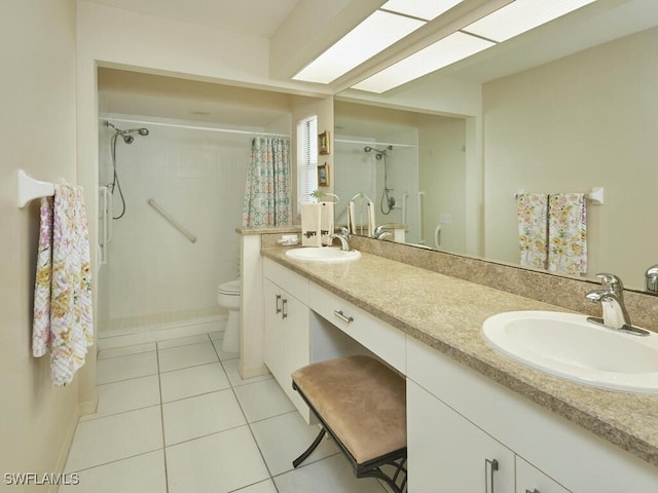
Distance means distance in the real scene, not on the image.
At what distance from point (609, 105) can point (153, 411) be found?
2.53 metres

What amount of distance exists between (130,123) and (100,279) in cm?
149

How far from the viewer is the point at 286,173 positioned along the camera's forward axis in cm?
319

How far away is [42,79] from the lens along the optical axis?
53.6 inches

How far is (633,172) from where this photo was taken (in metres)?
1.02

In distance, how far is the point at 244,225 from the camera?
322cm

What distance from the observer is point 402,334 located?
3.52 feet

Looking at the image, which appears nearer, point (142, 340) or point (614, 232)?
point (614, 232)

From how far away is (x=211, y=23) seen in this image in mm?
2289

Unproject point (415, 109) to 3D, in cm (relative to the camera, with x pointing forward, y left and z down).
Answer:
(193, -46, -73)

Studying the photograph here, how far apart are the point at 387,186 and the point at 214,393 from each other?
5.58 ft

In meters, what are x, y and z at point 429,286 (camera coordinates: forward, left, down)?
(1.45, -0.40, 0.16)

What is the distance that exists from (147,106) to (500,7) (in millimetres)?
2785

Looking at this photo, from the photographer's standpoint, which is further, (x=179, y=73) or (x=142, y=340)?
(x=142, y=340)

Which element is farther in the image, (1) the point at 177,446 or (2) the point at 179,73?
(2) the point at 179,73

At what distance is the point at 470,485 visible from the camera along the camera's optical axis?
0.84 meters

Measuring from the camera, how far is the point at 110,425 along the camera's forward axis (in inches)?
77.4

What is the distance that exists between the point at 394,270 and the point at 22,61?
5.21 feet

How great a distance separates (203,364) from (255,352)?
526mm

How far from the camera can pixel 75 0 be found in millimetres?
1992

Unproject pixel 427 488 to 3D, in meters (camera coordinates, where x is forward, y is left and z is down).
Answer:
(0.98, -0.27, 0.66)

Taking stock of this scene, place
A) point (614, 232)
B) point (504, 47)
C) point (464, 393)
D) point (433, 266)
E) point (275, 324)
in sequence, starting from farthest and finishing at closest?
1. point (275, 324)
2. point (433, 266)
3. point (504, 47)
4. point (614, 232)
5. point (464, 393)

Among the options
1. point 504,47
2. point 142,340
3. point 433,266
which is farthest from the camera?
point 142,340
